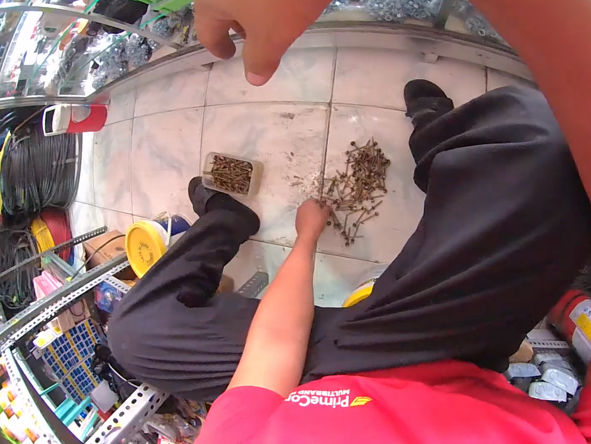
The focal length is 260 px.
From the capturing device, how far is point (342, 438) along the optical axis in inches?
5.87

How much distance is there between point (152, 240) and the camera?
0.70 m

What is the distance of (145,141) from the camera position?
845mm

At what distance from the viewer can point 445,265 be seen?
0.19 m

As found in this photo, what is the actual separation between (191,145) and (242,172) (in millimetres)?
245

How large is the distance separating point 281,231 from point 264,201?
0.10 m

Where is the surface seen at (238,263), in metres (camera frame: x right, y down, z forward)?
(-0.188, 0.134, 0.831)

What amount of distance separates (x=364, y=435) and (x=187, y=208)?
0.83 meters

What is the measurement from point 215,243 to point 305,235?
0.638 feet

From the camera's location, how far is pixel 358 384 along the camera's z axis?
0.672 ft

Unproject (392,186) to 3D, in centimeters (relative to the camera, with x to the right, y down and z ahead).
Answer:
(24.0, -9.1, 61.0)

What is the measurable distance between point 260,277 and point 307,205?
29.1 centimetres

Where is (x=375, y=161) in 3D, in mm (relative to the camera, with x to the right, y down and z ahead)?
(194, -152, 605)

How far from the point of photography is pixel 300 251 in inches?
19.81

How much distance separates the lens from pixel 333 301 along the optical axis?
721 mm

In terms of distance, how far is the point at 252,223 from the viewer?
728 mm

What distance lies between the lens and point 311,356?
0.34m
